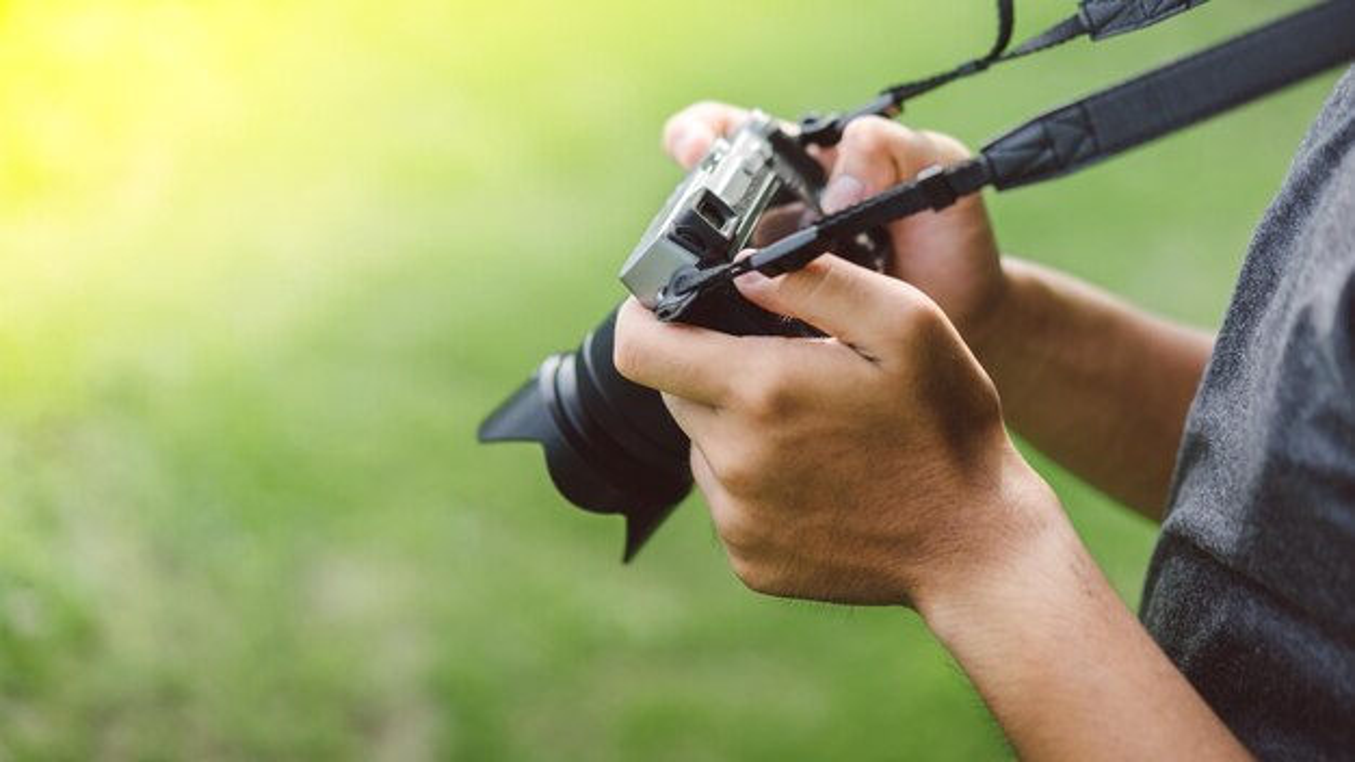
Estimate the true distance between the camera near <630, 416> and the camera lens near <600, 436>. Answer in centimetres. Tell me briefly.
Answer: As the crow flies, the camera near <630, 416> to the camera lens near <600, 436> is 1.9 centimetres.
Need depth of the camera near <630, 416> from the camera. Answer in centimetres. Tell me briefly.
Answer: The camera near <630, 416> has a depth from the camera of 74.3 centimetres.
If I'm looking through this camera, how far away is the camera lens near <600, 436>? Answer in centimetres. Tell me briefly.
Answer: From the lens, the camera lens near <600, 436> is about 75.8 centimetres away.
